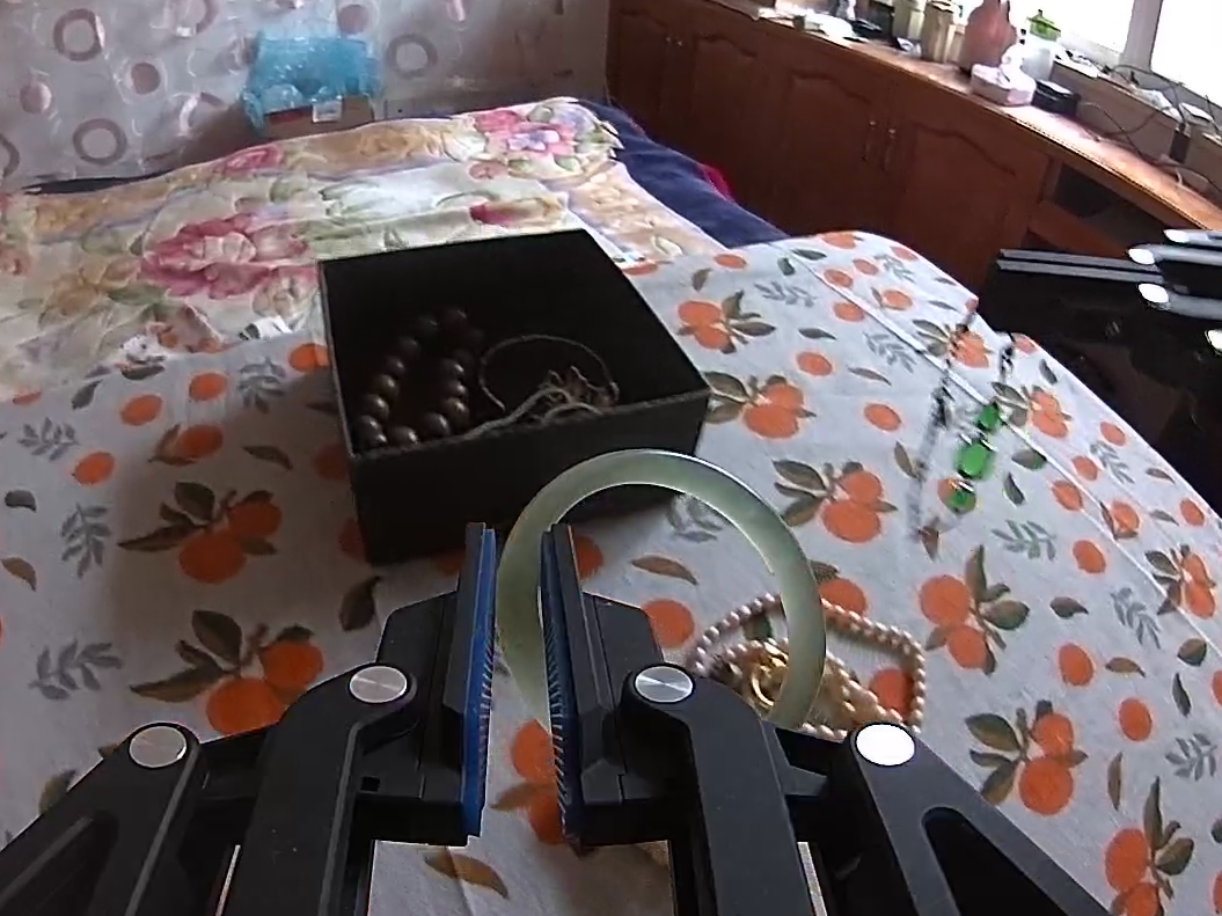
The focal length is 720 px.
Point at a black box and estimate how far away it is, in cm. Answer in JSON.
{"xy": [529, 284], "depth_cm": 33.8}
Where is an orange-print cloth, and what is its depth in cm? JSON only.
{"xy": [66, 565], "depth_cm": 23.3}
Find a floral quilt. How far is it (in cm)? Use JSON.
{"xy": [34, 288], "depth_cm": 91.6}
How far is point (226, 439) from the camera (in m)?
0.295
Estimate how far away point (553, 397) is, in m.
0.294
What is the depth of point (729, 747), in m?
0.060
